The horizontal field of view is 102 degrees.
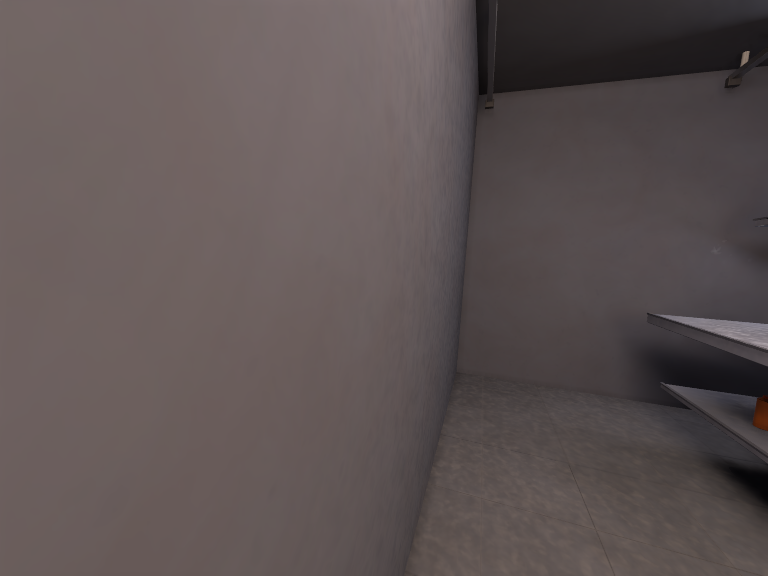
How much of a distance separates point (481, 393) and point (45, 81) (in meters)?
2.769

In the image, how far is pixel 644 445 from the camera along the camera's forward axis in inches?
75.62

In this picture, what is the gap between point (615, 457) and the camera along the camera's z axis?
5.846ft

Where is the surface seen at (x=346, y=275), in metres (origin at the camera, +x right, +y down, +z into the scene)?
(-0.050, -0.017, 0.410)

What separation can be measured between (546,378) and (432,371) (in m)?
1.966

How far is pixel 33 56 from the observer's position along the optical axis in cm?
12.0

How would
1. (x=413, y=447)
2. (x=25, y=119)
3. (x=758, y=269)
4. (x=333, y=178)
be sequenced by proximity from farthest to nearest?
(x=758, y=269) > (x=413, y=447) > (x=333, y=178) > (x=25, y=119)

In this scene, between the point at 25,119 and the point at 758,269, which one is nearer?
the point at 25,119

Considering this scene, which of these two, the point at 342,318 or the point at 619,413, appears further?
the point at 619,413

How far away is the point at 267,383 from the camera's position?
0.272m

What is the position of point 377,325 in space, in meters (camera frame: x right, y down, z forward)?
(-0.012, 0.067, 0.552)

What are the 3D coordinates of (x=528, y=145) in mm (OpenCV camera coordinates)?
(1244, -1227, 2664)

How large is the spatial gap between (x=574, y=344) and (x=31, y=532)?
3.139 metres

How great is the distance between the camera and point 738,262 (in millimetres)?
2298

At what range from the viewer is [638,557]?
1.169m

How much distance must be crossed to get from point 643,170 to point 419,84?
265.8 cm

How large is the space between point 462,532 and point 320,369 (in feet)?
4.258

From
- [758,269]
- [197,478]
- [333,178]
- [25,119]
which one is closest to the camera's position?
[25,119]

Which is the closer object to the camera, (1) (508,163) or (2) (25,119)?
(2) (25,119)

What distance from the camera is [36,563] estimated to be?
0.133 m

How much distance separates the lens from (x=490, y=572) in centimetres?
108.1

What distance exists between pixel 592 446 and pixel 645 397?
111.0 centimetres

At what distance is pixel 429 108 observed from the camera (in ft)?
2.683
